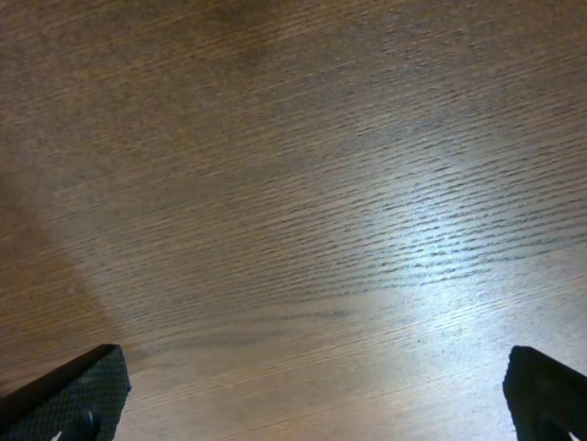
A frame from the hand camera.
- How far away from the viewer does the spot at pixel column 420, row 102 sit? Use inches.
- About 6.0 in.
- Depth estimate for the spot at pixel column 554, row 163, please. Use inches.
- It's 6.8 in away.
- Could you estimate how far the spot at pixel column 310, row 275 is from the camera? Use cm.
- About 19.1 cm.
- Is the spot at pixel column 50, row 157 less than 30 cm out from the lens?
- Yes.
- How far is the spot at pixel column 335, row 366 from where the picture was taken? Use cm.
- About 22.6 cm from the camera.
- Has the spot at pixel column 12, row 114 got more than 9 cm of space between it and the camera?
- Yes.
